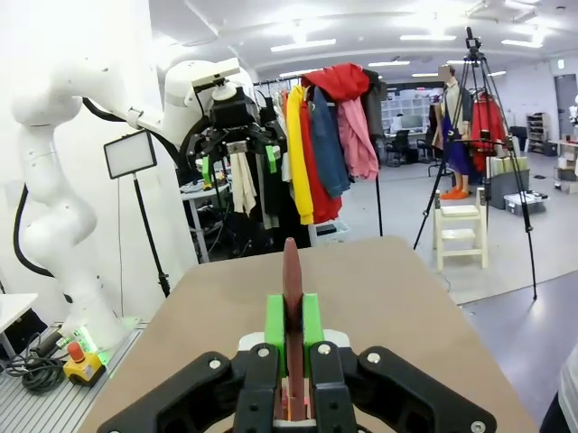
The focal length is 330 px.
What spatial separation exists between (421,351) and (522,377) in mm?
1406

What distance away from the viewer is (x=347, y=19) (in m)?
3.852

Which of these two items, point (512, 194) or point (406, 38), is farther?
point (406, 38)

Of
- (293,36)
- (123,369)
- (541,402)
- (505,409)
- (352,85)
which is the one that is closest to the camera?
(505,409)

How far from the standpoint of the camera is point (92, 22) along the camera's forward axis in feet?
4.213

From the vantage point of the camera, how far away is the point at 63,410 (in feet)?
1.764

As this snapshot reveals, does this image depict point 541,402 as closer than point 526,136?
Yes

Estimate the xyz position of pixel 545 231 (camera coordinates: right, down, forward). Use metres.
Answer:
(2.588, 0.066, 2.578)

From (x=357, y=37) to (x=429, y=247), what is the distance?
362.5 cm

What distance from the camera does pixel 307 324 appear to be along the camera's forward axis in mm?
123

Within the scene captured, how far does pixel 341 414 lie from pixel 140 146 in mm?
1070

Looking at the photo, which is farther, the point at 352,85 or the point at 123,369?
the point at 352,85

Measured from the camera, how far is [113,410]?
39.0 centimetres

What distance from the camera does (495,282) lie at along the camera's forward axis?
2074mm

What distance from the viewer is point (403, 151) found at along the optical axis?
5.738m

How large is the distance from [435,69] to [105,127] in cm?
564.4

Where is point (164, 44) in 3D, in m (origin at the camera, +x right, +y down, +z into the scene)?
(-1.666, -2.429, 3.742)

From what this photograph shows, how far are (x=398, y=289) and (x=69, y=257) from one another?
77.4 centimetres

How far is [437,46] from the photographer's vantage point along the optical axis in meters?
4.916

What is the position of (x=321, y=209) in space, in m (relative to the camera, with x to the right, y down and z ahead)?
(0.186, -0.086, 1.869)

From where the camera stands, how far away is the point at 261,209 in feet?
6.575

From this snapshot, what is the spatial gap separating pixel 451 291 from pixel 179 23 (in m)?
3.947

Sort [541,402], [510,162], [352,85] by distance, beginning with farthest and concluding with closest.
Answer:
1. [510,162]
2. [352,85]
3. [541,402]
